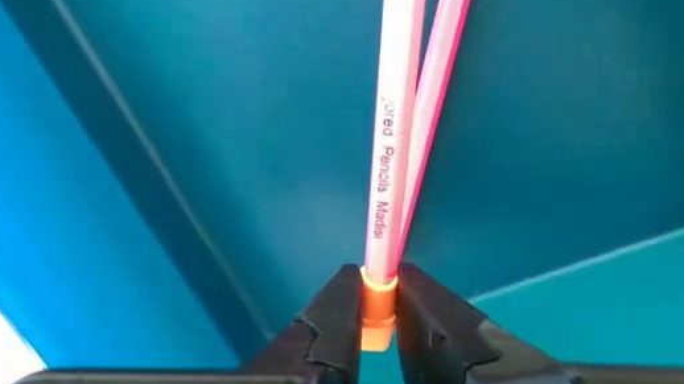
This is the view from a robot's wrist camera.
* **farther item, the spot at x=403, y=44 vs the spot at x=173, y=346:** The spot at x=173, y=346
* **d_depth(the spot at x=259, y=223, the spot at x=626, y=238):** 2.5 centimeters
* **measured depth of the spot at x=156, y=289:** 13.7 centimeters
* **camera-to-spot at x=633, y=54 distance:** 11.1 centimeters
